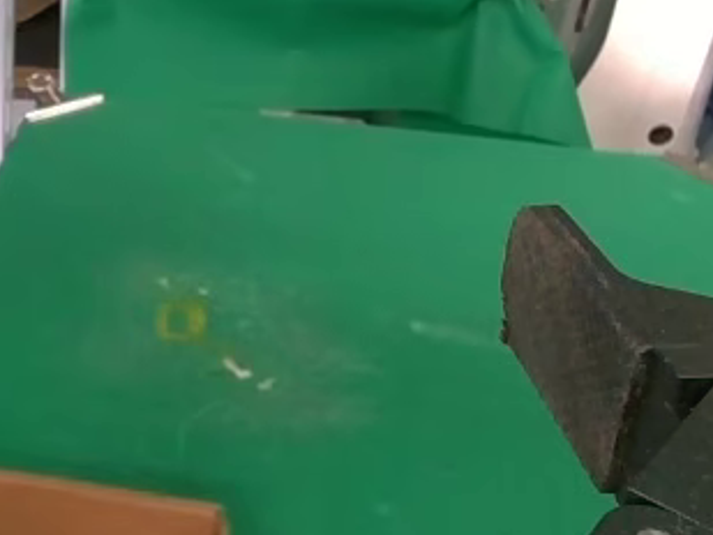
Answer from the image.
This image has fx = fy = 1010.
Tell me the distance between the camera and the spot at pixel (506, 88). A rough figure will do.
About 137 centimeters
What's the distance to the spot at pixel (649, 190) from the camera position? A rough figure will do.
About 87 centimeters
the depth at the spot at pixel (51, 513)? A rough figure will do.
About 47 centimeters
